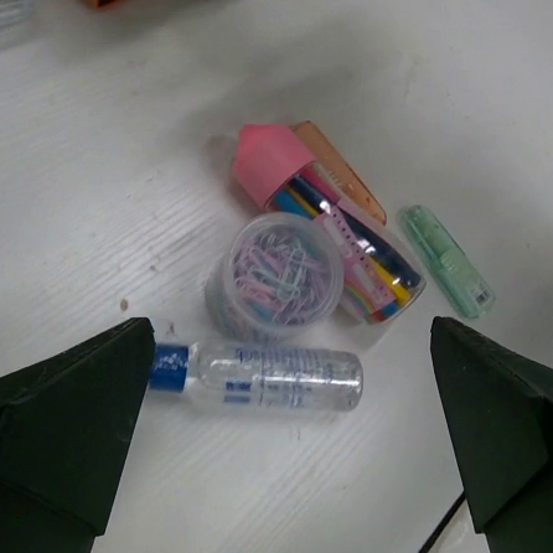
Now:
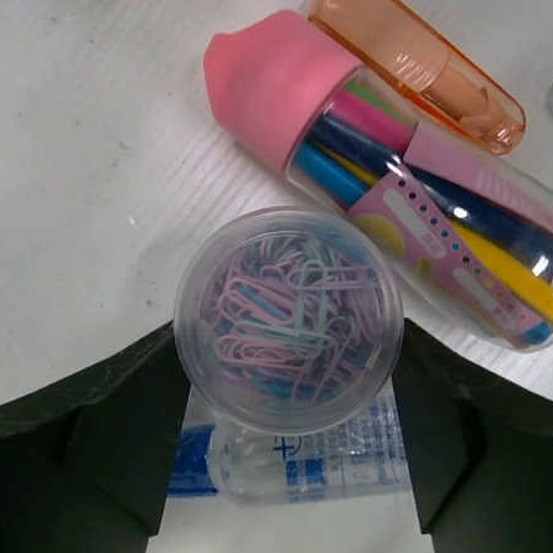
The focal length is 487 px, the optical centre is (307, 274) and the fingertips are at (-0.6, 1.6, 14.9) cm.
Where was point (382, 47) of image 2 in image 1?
[324, 161]
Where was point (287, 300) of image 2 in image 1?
[279, 268]
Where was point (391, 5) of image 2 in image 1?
[328, 147]
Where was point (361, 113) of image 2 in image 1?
[316, 181]
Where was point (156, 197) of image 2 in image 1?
[173, 205]
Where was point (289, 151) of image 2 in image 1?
[275, 191]
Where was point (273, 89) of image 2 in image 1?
[272, 157]
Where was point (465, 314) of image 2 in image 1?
[355, 296]
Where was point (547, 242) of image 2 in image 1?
[399, 260]
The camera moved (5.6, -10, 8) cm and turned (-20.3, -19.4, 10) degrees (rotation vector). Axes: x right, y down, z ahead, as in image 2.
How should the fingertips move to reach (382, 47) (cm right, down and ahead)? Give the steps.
Match in image 1: (324, 161)
Lens distortion: small
Without the rotation = (324, 161) rotated by (20.3, 19.4, -10) degrees = (474, -83)
Shift in y = -83 - 47 = -130 px
Pixels from centre = -83 - 274 = -357 px
Depth = (focal length * move down - pixels from centre * move ahead) / shift = (487 * (-10) - (-357) * 8) / (-130) = (-4870 - (-2856)) / (-130) = -2014 / (-130) = 15.5 cm
Right of the camera = (x - centre x) * depth / focal length = (382 - 307) * 15.5 / 487 = 2.4 cm
Down from the camera = (y - centre y) * depth / focal length = (47 - 274) * 15.5 / 487 = -7.2 cm
From the fingertips = (right, down, depth) - fingertips = (2.4, -7.2, 15.5) - (-0.6, 1.6, 14.9) = (3.0, -8.8, 0.6) cm
Between the fingers? no
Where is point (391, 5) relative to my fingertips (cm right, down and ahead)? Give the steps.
Match in image 1: (328, 147)
Lens distortion: small
Without the rotation = (328, 147) rotated by (20.3, 19.4, -10) degrees = (477, -106)
Shift in y = -106 - 5 = -111 px
Pixels from centre = -106 - 274 = -380 px
Depth = (focal length * move down - pixels from centre * move ahead) / shift = (487 * (-10) - (-380) * 8) / (-111) = (-4870 - (-3040)) / (-111) = -1830 / (-111) = 16.5 cm
Right of the camera = (x - centre x) * depth / focal length = (391 - 307) * 16.5 / 487 = 2.8 cm
Down from the camera = (y - centre y) * depth / focal length = (5 - 274) * 16.5 / 487 = -9.1 cm
From the fingertips = (right, down, depth) - fingertips = (2.8, -9.1, 16.5) - (-0.6, 1.6, 14.9) = (3.4, -10.7, 1.6) cm
Between the fingers? no
